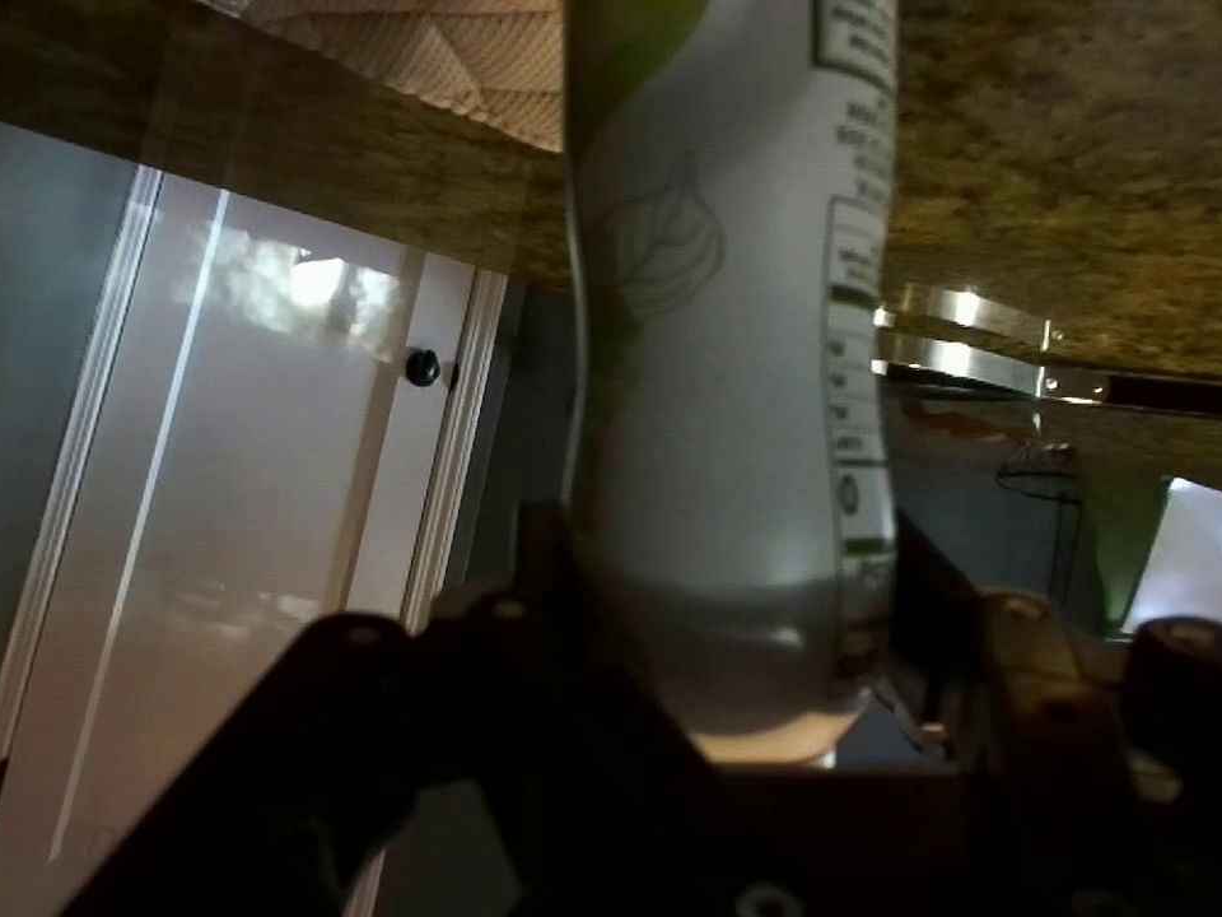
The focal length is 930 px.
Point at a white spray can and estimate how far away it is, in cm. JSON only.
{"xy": [728, 91], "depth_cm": 12.5}
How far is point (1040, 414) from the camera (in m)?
0.663
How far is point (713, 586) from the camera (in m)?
0.128
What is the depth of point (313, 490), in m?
1.760
